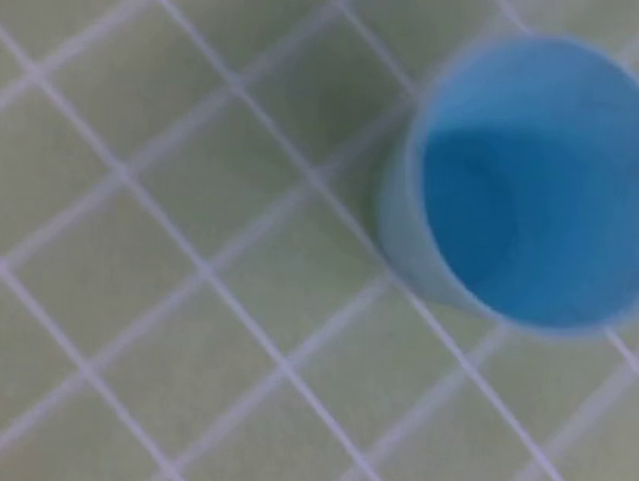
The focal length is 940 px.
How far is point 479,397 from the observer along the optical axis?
324mm

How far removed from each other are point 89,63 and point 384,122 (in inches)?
3.98

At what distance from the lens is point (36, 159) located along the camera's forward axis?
0.308 meters

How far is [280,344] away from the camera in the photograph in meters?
0.314

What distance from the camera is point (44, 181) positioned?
30.8 cm

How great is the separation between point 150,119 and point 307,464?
0.125 meters

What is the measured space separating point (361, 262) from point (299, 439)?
6.2cm

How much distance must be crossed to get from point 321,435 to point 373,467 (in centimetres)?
2.1

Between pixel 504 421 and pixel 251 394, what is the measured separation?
8.7cm

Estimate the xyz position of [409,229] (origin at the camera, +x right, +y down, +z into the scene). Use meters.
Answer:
(0.025, -0.003, 0.259)

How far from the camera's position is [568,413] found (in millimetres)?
329

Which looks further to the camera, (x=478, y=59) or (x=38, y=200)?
(x=38, y=200)

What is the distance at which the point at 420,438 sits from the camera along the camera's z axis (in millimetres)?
318

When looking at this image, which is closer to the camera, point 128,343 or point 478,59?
point 478,59

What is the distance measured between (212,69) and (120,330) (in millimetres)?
92

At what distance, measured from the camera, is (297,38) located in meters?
0.329

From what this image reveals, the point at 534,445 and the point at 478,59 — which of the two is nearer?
the point at 478,59

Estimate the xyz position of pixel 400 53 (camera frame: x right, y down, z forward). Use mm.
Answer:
(29, -67, 336)

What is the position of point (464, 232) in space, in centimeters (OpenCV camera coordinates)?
(5.1, -0.3, 33.0)

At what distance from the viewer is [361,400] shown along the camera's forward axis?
31.6 cm

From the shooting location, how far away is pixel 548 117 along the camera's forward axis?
29.2cm
